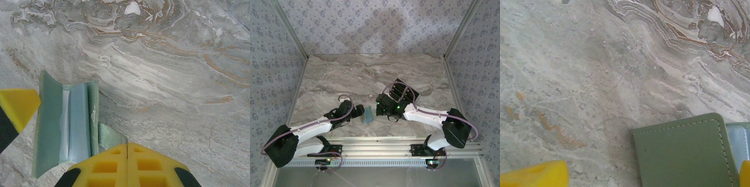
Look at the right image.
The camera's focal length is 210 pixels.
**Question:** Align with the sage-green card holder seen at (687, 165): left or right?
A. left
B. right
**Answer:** B.

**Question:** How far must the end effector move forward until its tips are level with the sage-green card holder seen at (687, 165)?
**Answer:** 0.014 metres

